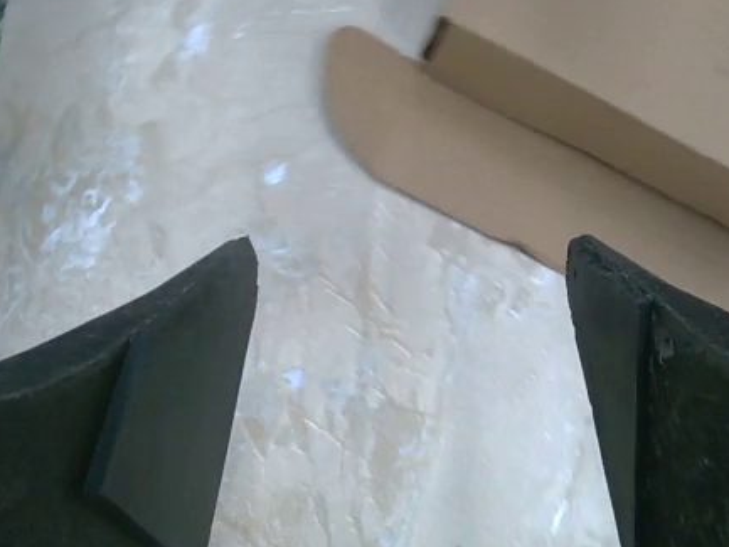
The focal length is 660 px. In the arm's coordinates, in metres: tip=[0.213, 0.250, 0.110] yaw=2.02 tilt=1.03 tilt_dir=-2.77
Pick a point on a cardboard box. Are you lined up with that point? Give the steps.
Cardboard box: at (652, 22)
Spot straight below the gripper: (375, 259)
Gap right in the picture ≈ 0.088 m
Gap up in the picture ≈ 0.076 m
Picture right, in the arm's axes = (cos(yaw), sin(yaw)) = (cos(2.02), sin(2.02)) = (-0.434, 0.901)
Picture up, in the arm's axes = (-sin(yaw), cos(yaw)) = (-0.901, -0.434)
Move = gap right × picture right + gap up × picture up = 0.088 × (-0.434, 0.901) + 0.076 × (-0.901, -0.434) = (-0.107, 0.046) m
Target = tip + move = (0.213, 0.250) + (-0.107, 0.046) = (0.106, 0.296) m
Distance to move = √((-0.107)² + 0.046²) = 0.116 m
Lined up (within 0.02 m)? 0.116 ≥ 0.02, so no
